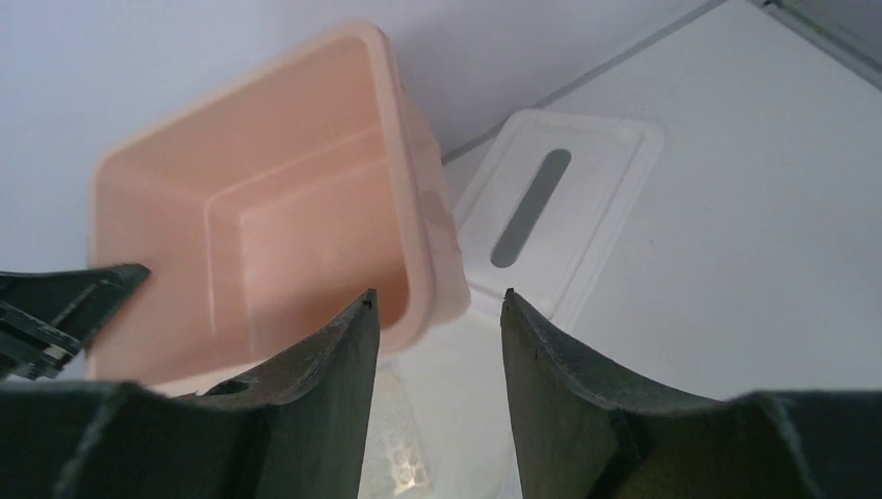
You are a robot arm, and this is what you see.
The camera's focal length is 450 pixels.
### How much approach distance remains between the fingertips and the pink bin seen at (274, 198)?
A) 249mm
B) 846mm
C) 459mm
A

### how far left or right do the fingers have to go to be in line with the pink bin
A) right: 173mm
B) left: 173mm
B

